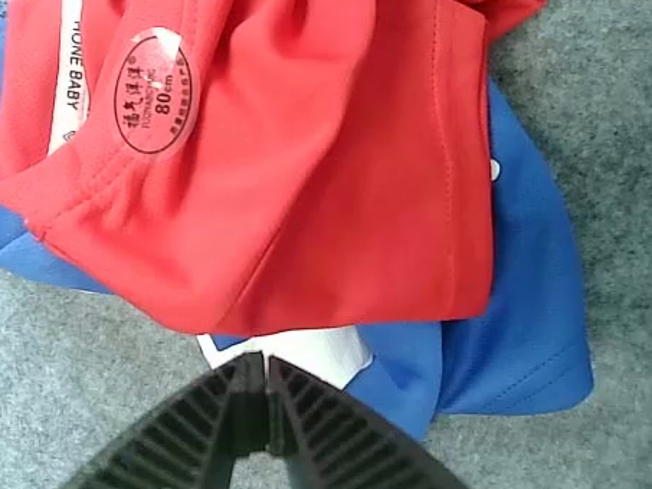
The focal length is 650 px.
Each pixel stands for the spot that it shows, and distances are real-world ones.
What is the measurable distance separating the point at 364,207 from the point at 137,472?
0.118 metres

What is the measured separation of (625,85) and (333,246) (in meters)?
0.146

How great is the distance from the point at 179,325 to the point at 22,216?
0.051 metres

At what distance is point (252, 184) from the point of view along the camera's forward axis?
0.174m

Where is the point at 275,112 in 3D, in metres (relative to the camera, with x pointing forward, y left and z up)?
(0.181, 0.014, 0.037)

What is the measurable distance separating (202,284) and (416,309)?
75 millimetres

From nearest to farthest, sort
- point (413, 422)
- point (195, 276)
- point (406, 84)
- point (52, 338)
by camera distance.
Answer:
point (195, 276)
point (406, 84)
point (413, 422)
point (52, 338)

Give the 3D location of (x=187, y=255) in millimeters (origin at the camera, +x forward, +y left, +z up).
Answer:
(171, 37, -3)

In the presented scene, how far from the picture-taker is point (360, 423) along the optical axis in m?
0.110

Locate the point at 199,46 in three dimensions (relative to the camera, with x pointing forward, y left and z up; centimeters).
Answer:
(18.3, 3.6, 5.6)

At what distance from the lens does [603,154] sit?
26.1 cm

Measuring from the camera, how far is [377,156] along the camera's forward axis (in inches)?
7.86

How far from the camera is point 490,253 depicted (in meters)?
0.219

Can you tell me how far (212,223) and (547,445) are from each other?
172 mm

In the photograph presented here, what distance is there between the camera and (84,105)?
0.196m

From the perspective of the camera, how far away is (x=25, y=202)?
17.1 centimetres

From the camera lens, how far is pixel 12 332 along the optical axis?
0.970 ft

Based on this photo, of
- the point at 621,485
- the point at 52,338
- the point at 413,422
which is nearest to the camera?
the point at 413,422

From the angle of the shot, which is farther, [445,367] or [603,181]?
[603,181]

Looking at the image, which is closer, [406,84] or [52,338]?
[406,84]

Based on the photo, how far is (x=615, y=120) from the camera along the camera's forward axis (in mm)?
260

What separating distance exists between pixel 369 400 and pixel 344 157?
0.100 metres

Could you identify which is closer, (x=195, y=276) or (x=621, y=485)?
(x=195, y=276)
